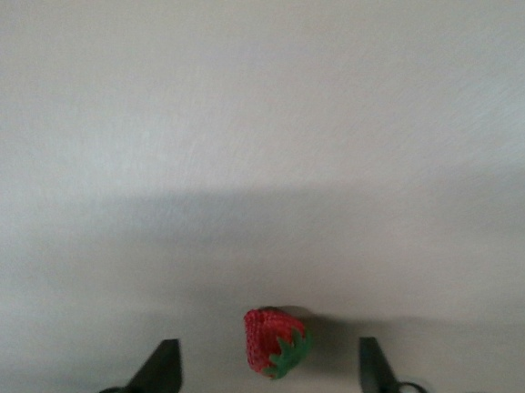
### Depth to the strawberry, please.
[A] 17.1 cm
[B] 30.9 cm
[A] 17.1 cm

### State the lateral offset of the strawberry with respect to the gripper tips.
0.3 cm right

